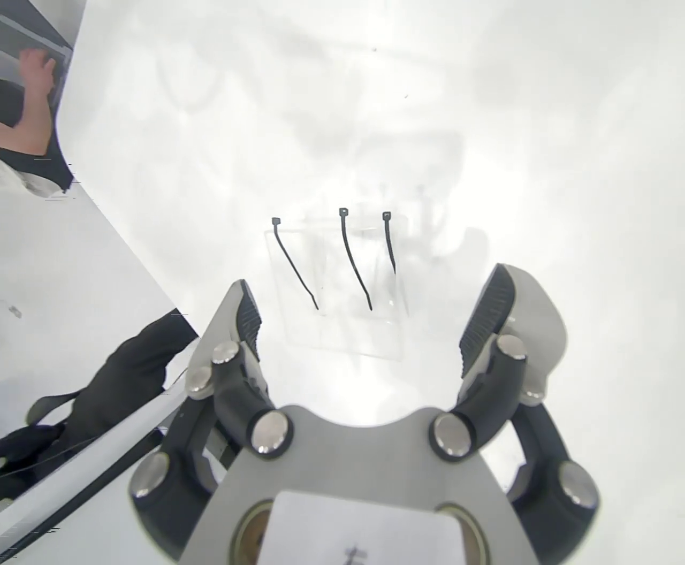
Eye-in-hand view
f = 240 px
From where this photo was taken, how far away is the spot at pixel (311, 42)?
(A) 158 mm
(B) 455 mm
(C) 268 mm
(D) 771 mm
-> (A)
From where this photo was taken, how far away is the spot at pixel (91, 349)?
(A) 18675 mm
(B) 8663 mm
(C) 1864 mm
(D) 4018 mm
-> (C)
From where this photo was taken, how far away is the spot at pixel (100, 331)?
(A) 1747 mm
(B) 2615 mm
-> (A)
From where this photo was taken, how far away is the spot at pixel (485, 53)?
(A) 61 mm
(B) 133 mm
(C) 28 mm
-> (B)
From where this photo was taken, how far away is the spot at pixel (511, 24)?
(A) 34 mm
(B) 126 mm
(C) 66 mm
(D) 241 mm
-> (B)
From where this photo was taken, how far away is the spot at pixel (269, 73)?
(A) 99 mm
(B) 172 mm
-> (B)
